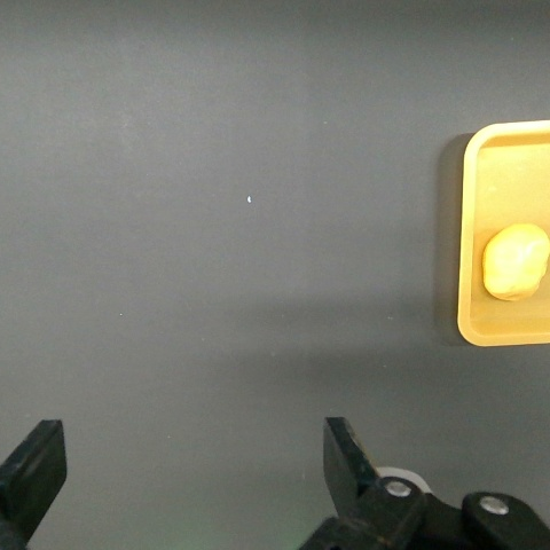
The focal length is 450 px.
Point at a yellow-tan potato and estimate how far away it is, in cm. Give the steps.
Pixel: (516, 261)
Edge pixels: (516, 224), (516, 300)
Size in the image = 300 - 224 = 76 px
True size: about 9.2 cm
Depth = focal length * true size / size in the image = 450 * 9.2 / 76 = 54.5 cm
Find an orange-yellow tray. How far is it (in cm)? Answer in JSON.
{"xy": [468, 230], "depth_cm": 51.9}
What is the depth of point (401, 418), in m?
0.597
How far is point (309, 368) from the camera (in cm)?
58.5
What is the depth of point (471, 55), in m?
0.507
